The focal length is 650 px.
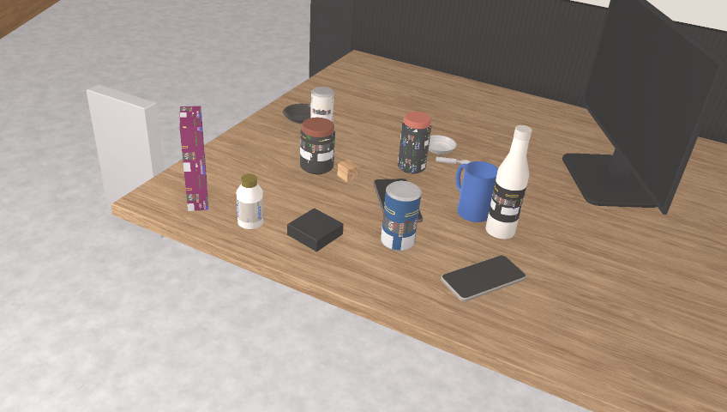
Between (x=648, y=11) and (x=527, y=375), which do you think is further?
(x=648, y=11)

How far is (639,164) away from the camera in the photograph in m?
1.362

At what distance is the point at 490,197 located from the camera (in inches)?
51.82

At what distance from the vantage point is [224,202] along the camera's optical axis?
1339mm

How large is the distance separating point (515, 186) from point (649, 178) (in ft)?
1.008

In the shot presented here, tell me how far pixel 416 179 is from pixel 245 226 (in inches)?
16.24

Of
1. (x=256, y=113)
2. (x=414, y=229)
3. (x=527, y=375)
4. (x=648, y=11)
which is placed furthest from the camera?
(x=256, y=113)

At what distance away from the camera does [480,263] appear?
1.217m

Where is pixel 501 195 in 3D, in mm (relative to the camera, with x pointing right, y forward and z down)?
(265, 1251, -21)

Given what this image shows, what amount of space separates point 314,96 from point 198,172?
363 mm

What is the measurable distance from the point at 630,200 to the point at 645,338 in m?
0.431

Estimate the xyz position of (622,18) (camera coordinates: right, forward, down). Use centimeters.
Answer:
(58.5, 146.4, -42.2)

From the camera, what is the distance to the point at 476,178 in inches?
50.63

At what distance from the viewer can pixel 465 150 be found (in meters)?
1.592

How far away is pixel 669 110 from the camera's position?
1.252 metres

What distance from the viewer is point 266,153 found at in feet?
4.974

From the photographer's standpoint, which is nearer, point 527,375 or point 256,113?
point 527,375

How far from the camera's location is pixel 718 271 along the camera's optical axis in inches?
49.57

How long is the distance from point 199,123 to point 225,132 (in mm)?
368

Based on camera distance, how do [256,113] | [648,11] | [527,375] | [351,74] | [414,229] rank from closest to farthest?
1. [527,375]
2. [414,229]
3. [648,11]
4. [256,113]
5. [351,74]

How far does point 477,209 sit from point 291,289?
1.343 m

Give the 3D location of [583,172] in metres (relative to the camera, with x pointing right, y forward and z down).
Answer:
(0.516, 1.524, -0.079)
